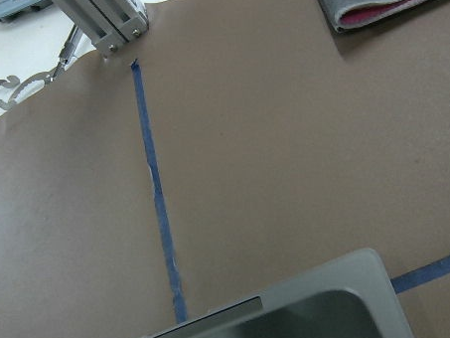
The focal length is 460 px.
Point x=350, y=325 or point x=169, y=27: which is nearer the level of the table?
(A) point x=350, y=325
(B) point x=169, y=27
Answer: B
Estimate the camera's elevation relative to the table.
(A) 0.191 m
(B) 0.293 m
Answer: B
